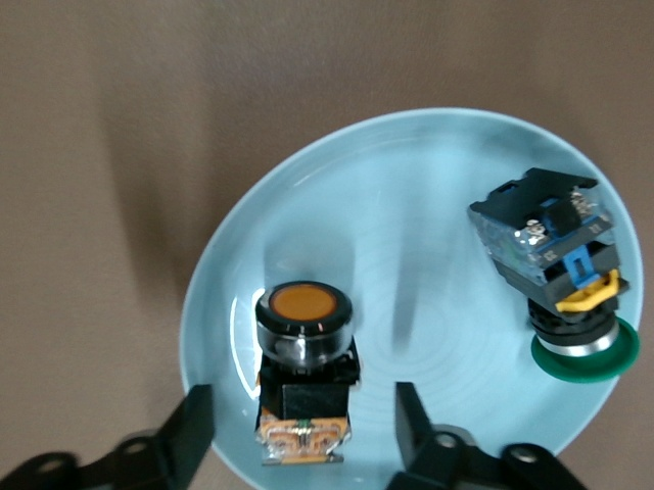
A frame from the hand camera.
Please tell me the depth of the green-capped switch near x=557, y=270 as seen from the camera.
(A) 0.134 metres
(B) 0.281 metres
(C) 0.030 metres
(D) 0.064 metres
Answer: A
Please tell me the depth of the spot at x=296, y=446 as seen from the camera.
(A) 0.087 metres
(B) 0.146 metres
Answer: B
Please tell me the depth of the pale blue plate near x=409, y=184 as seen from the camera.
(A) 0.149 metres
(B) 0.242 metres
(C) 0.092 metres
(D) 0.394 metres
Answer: A
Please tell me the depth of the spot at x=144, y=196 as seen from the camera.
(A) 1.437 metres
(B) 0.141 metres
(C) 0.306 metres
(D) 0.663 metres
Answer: B
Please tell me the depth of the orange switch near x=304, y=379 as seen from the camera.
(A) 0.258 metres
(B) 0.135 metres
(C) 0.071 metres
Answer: B
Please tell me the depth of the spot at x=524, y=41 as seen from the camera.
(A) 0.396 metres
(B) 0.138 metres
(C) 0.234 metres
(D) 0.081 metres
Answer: B
